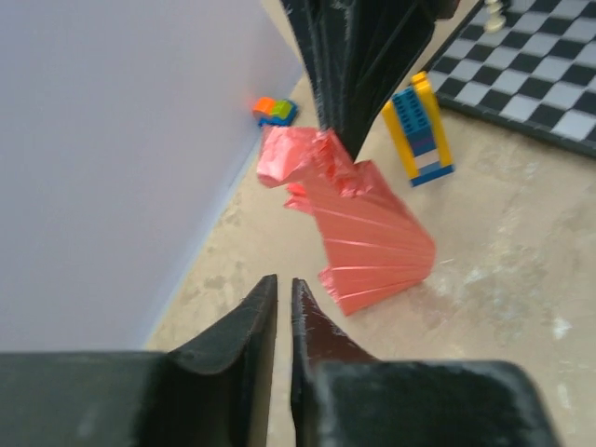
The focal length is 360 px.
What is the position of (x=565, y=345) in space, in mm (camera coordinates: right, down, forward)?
(282, 128, 386)

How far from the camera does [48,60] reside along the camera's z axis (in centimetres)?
47.0

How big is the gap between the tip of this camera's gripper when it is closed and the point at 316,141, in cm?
7.7

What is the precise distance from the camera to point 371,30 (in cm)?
16.0

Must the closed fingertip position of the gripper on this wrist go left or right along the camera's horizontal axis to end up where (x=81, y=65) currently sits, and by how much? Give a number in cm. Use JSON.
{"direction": "left", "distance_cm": 30.1}

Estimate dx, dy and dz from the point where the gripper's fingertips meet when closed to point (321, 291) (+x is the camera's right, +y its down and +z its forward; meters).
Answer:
(0.035, 0.072, 0.397)

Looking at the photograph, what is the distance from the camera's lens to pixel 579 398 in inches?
14.35

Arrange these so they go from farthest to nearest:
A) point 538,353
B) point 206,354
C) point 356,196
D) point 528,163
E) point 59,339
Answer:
point 59,339 > point 528,163 > point 538,353 > point 356,196 > point 206,354

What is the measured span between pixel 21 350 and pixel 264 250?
1.296ft

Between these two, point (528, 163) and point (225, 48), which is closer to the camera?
point (528, 163)

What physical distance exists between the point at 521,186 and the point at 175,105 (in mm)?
549

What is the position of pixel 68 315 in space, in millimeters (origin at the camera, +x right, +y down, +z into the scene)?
(-380, 143, 579)

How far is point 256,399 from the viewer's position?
0.220 feet

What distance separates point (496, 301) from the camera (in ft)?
1.42

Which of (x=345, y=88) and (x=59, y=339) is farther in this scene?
(x=59, y=339)

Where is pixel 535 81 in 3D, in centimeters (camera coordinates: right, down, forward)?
(32.5, -20.3, 50.2)

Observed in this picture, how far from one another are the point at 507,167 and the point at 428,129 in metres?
0.15

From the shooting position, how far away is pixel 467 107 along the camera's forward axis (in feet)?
1.76

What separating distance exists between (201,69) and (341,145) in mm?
554

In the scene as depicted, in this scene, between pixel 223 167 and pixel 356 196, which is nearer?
pixel 356 196

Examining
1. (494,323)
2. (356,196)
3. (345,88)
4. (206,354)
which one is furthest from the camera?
(494,323)

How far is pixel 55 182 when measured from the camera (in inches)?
20.26

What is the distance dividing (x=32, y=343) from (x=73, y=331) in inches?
2.20

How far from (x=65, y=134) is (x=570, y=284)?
0.68 metres

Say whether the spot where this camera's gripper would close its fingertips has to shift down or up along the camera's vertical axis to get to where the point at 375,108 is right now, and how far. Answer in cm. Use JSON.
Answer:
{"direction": "up", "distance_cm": 8.5}

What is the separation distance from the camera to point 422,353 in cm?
44.7

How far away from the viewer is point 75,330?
595 millimetres
